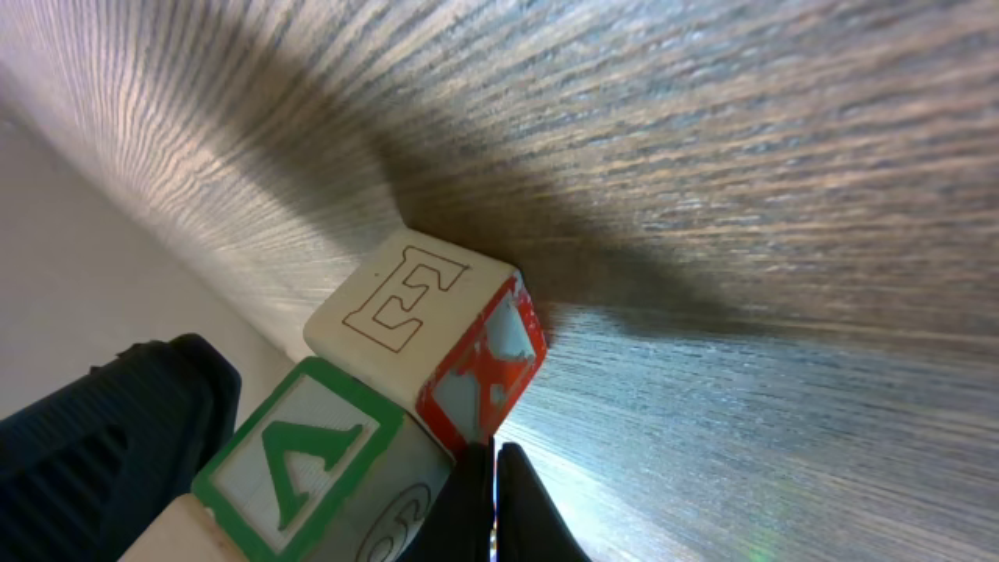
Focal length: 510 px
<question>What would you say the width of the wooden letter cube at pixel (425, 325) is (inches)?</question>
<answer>1.6</answer>
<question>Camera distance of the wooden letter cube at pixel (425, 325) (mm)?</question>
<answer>83</answer>
